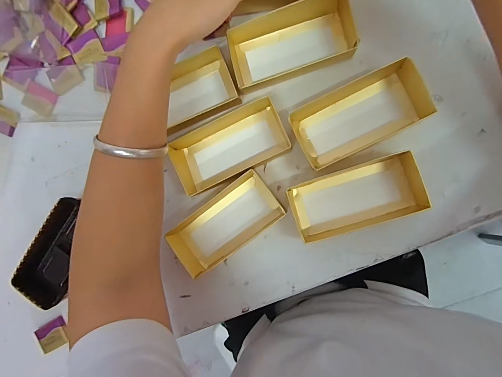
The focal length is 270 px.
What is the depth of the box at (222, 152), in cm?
29.7
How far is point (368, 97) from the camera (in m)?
0.246
